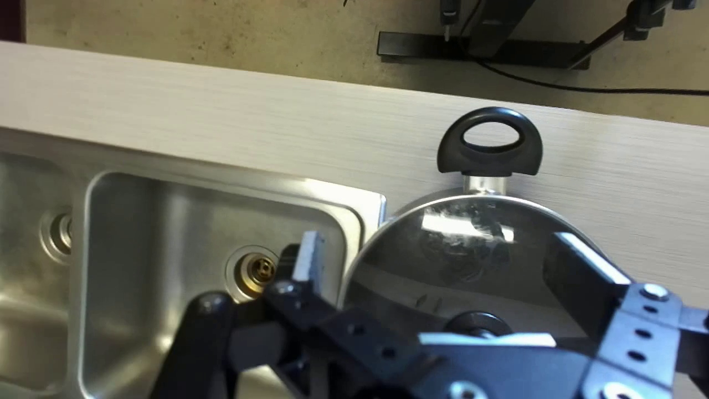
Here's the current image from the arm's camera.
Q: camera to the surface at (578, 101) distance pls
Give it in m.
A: 1.279 metres.
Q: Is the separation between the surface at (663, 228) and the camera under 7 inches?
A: No.
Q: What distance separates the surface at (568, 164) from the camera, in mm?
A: 421 millimetres.
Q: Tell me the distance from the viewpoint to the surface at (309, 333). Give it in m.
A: 0.096 metres.
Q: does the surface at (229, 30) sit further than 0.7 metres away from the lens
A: Yes.
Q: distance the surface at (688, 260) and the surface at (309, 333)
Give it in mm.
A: 465 millimetres.
